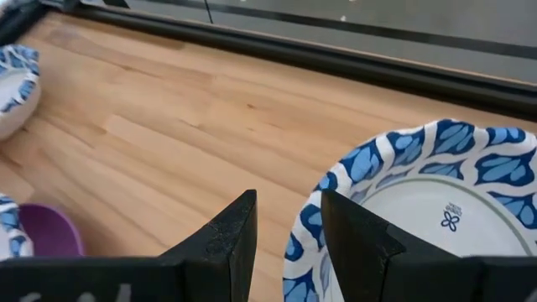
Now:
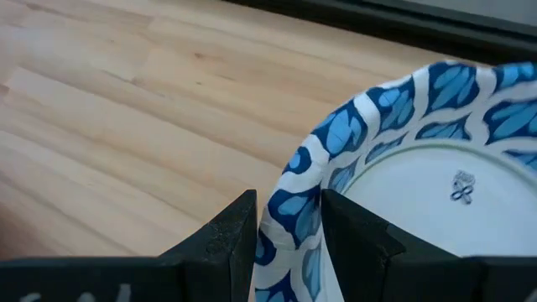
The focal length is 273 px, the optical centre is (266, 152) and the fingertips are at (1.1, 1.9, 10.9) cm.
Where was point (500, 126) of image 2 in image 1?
[487, 172]
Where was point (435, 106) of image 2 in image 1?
[438, 151]
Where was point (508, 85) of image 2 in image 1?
[498, 143]
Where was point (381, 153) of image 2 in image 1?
[389, 181]
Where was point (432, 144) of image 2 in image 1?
[431, 178]
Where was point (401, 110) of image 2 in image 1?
[411, 151]
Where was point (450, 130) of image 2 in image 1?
[447, 169]
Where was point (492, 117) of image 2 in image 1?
[482, 164]
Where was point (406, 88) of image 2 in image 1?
[418, 136]
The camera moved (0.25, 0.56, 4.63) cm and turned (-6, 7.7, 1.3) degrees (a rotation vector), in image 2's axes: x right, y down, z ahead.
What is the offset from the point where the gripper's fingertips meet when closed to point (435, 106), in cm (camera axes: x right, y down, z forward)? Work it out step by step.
Same point in image 1: (438, 151)
Lens distortion: small
With the camera's turn undone = (438, 151) rotated by (6, -7.7, -1.3) degrees = (391, 120)
Disparity in x = 391 - 435 = -44 px
Pixels from centre = 391 - 266 = 125 px
Depth = (focal length × move right - pixels from centre × move ahead) / disparity = (273 × 0.25 - 125 × 4.63) / (-44) = (68.25 - 578.75) / (-44) = -510.5 / (-44) = 11.6 cm
Right of the camera = (x - centre x) × depth / focal length = (435 - 266) × 11.6 / 273 = 7.2 cm
Down from the camera = (y - centre y) × depth / focal length = (106 - 152) × 11.6 / 273 = -2.0 cm
From the fingertips = (right, down, depth) - fingertips = (7.2, -2.0, 11.6) - (1.1, 1.9, 10.9) = (6.1, -3.9, 0.7) cm
Would closing now pinch that exact spot? no
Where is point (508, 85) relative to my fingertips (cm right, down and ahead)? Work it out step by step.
Same point in image 1: (498, 143)
Lens distortion: small
With the camera's turn undone = (498, 143) rotated by (6, -7.7, -1.3) degrees = (442, 112)
Disparity in x = 442 - 508 = -66 px
Pixels from centre = 442 - 266 = 176 px
Depth = (focal length × move right - pixels from centre × move ahead) / disparity = (273 × 0.25 - 176 × 4.63) / (-66) = (68.25 - 814.88) / (-66) = -746.63 / (-66) = 11.3 cm
Right of the camera ≈ 10.2 cm
Down from the camera ≈ -2.8 cm
From the fingertips = (right, down, depth) - fingertips = (10.2, -2.8, 11.3) - (1.1, 1.9, 10.9) = (9.1, -4.7, 0.4) cm
Would closing now pinch that exact spot? no
